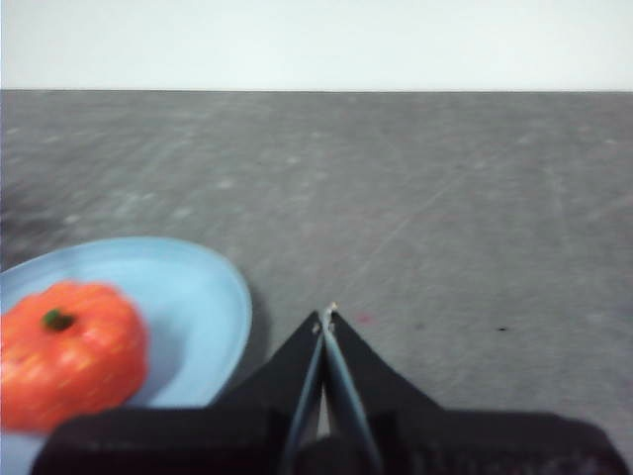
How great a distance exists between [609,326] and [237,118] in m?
0.515

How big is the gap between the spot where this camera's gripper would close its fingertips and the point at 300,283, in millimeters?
199

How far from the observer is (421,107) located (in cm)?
65.2

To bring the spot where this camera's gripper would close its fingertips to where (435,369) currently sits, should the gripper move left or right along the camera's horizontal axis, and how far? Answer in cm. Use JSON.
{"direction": "right", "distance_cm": 6.6}

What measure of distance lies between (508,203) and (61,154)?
1.663 feet

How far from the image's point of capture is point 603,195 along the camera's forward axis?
1.388 ft

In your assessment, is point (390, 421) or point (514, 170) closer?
point (390, 421)

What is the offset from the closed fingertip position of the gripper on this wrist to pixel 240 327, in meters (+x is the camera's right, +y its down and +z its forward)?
(-0.051, 0.030, 0.139)

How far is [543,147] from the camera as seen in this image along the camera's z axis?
0.517 meters

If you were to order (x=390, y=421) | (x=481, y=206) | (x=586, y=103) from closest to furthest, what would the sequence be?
1. (x=390, y=421)
2. (x=481, y=206)
3. (x=586, y=103)

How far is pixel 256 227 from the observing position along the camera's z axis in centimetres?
39.6

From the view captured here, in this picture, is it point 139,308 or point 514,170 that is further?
point 514,170

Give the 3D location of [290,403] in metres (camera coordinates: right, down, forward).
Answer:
(-0.006, 0.030, 0.080)

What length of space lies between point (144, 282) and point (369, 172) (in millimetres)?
257

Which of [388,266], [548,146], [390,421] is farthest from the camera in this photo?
[548,146]

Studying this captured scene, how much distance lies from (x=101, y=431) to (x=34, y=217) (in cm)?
44.3

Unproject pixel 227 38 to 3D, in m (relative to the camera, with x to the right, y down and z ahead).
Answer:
(-0.153, -0.314, 0.709)

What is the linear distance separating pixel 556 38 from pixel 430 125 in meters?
0.249

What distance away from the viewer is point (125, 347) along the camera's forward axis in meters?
0.224

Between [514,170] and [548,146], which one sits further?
[548,146]

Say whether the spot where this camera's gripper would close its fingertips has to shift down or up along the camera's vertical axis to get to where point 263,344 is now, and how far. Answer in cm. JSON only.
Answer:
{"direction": "down", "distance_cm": 4.3}

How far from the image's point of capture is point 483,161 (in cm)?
49.2

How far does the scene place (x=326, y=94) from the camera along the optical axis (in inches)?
28.23

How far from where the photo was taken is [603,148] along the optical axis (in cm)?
50.9

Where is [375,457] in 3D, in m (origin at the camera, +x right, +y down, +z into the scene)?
(0.008, 0.035, 0.070)

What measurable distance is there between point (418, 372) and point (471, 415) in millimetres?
216

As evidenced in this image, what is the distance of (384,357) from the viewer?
0.272 meters
